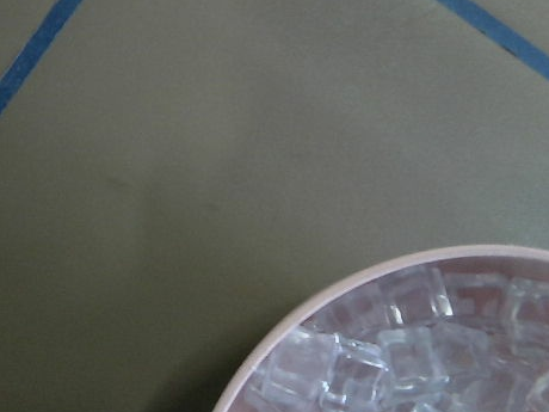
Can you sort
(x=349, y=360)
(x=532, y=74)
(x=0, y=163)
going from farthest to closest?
(x=532, y=74) > (x=0, y=163) > (x=349, y=360)

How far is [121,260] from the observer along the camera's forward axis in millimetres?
273

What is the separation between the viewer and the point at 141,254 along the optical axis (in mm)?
273

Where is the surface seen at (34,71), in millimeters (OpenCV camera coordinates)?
(-119, -67, 268)

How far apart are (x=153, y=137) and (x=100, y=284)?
7.8 cm

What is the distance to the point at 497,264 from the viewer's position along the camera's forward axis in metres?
0.208

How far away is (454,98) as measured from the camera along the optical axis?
28.5cm

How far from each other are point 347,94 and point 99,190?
134mm

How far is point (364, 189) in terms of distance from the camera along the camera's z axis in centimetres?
28.2

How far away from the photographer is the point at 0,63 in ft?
0.876

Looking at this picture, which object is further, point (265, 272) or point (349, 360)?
point (265, 272)

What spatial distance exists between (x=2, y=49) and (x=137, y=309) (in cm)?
14.5

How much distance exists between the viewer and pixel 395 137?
28.3cm

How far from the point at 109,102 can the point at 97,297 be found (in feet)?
0.321

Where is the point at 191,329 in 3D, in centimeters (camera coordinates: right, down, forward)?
(-4.2, 6.2, 27.5)

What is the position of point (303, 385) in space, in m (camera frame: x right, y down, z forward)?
(0.011, 0.067, 0.207)

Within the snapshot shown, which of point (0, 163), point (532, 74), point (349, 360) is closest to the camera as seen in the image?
point (349, 360)

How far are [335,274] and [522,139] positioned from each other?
0.386 feet

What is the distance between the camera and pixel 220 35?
276 millimetres

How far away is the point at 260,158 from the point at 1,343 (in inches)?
6.24

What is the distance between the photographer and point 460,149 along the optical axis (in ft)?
0.937

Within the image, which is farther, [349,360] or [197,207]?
[197,207]

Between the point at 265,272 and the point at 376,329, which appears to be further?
the point at 265,272
